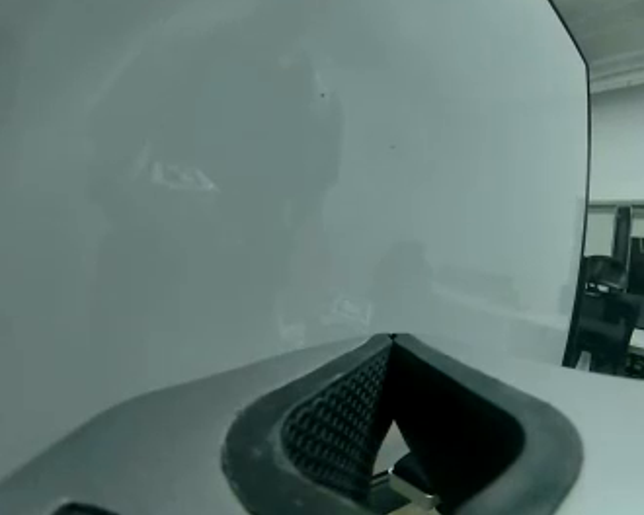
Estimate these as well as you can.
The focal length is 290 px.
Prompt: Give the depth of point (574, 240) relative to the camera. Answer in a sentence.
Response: In this image, the depth of point (574, 240) is roughly 0.436 meters.

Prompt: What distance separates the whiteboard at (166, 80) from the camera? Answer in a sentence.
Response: The distance between the lens and the whiteboard at (166, 80) is 0.153 meters.

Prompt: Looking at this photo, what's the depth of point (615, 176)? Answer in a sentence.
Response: From the look of it, point (615, 176) is 1.575 meters from the camera.

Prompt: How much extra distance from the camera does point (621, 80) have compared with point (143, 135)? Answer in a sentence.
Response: From the camera, point (621, 80) is more distant than point (143, 135) by 1.147 meters.

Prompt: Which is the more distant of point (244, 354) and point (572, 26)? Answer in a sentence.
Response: Of point (244, 354) and point (572, 26), the one sitting further away is point (572, 26).

